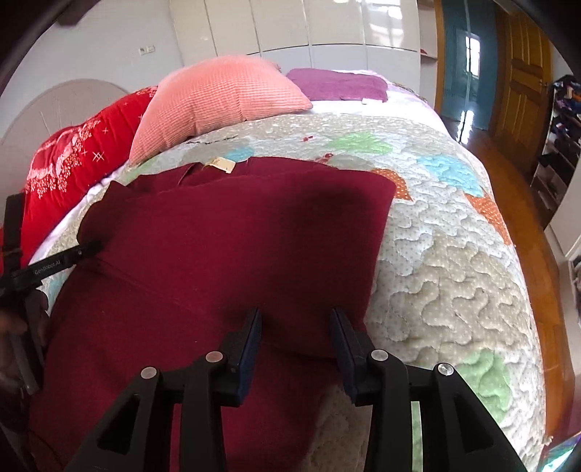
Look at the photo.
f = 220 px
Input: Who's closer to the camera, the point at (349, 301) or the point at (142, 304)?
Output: point at (349, 301)
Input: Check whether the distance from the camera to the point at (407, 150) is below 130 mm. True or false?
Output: False.
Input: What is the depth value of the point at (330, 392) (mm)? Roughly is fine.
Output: 98
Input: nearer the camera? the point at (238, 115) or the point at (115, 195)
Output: point at (115, 195)
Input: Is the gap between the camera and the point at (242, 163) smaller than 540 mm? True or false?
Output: True.
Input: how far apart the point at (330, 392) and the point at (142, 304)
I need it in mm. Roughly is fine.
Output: 147
